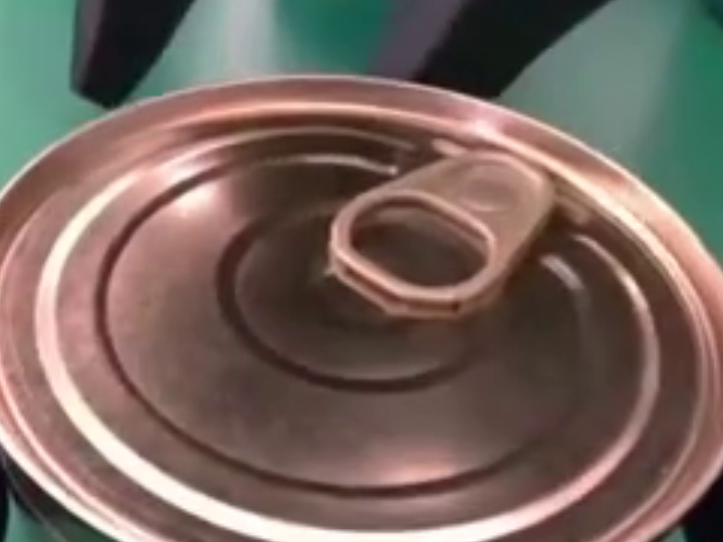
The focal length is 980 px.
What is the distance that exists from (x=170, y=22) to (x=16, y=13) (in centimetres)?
6.1

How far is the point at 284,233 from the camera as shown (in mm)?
112

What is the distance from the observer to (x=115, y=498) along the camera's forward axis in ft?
0.274

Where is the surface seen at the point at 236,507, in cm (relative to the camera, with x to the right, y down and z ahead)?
(-1.1, 2.1, 8.4)

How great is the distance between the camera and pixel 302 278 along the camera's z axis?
107 millimetres

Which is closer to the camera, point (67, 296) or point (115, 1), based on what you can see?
point (67, 296)

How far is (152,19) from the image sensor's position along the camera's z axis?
196mm

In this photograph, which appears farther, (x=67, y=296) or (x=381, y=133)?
(x=381, y=133)

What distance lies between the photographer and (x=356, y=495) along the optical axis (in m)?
0.087

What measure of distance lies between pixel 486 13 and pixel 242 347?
76mm

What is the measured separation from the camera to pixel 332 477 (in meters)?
0.088

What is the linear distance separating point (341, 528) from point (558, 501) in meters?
0.020

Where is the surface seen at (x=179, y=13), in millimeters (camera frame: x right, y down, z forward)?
(-38, -53, 202)

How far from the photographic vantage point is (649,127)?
0.734ft

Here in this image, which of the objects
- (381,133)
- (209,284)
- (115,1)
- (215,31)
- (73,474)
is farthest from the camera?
(215,31)

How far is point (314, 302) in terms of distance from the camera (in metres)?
0.104

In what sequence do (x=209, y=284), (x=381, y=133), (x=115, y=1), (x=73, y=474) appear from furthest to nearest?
(x=115, y=1), (x=381, y=133), (x=209, y=284), (x=73, y=474)

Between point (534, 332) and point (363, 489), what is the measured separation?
0.027 meters

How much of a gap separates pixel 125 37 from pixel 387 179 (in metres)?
0.093

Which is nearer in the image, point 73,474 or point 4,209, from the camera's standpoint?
point 73,474

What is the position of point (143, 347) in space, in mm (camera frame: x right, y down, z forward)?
(-22, 8, 97)

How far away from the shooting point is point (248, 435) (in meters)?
0.091

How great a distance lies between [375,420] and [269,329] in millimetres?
16
